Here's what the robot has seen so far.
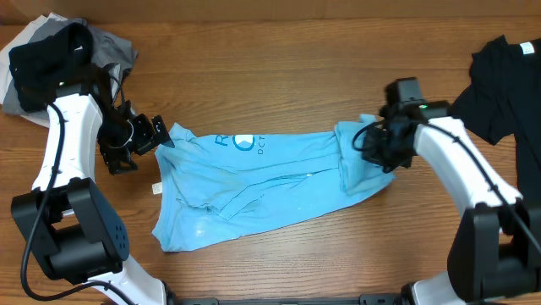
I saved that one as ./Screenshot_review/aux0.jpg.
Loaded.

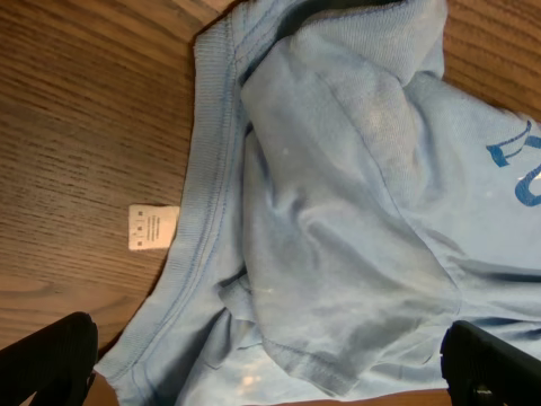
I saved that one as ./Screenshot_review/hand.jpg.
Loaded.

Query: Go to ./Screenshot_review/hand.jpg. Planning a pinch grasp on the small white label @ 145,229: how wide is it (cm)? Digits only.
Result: 2.3
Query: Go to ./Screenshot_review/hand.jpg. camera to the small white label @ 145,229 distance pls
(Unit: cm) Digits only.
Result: 18.7
